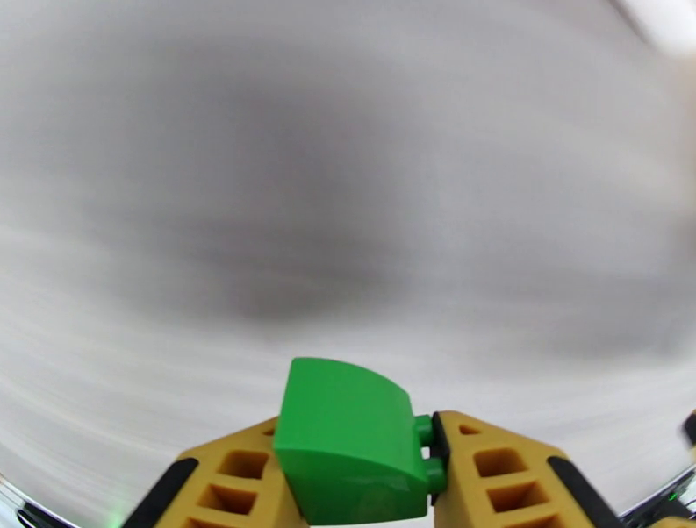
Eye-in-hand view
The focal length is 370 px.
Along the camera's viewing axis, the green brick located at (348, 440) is 64 millimeters out.
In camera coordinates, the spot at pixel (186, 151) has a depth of 110 millimeters.
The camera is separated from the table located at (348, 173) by 118 millimeters.
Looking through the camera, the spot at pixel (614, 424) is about 170 millimeters away.
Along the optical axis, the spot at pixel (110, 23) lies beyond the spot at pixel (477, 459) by 25 millimeters.
